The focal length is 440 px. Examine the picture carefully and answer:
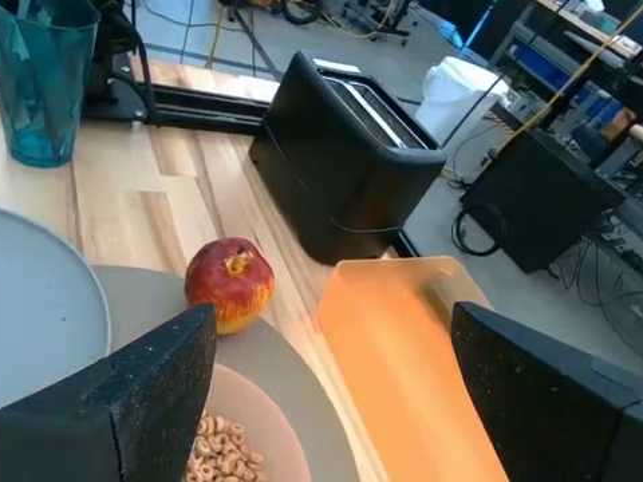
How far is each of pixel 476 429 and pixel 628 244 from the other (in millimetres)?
2762

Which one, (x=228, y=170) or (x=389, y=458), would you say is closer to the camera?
(x=389, y=458)

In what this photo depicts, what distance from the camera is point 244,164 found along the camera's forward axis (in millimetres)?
596

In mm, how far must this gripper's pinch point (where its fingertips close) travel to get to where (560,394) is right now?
51

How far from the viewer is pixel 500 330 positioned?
0.089m

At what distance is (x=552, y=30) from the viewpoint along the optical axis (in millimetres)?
3904

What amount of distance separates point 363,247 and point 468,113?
2356 mm

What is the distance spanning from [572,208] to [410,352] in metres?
2.113

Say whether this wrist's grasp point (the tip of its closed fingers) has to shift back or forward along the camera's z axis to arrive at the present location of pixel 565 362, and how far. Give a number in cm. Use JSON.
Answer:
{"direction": "back", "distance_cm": 3.5}

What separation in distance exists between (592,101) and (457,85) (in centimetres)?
108.7

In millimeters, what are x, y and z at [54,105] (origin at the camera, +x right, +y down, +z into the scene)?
(-250, -127, 391)

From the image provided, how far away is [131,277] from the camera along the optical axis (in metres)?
0.393

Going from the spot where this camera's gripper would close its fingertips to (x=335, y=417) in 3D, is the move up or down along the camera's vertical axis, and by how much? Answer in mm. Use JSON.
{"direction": "down", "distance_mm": 137}

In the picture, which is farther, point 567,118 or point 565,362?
point 567,118

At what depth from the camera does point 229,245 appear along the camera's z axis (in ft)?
1.179

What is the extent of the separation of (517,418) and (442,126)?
2.820m

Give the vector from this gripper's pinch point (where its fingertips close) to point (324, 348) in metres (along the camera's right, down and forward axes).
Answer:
(-0.002, 0.089, 0.326)

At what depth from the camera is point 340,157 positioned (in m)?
0.467

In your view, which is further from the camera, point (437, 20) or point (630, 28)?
point (437, 20)

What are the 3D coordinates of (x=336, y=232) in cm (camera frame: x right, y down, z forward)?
(1.7, -1.0, 49.5)

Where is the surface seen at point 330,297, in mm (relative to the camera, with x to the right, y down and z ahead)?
(8, 57, 434)

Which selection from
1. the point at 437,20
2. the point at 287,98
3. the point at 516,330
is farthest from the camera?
the point at 437,20

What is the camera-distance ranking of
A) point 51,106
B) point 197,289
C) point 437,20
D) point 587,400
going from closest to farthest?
point 587,400 < point 197,289 < point 51,106 < point 437,20

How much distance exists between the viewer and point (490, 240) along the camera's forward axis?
2532 mm

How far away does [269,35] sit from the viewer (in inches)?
130.26

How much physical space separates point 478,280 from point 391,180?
1.910 metres

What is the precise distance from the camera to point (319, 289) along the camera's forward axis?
49.0 centimetres
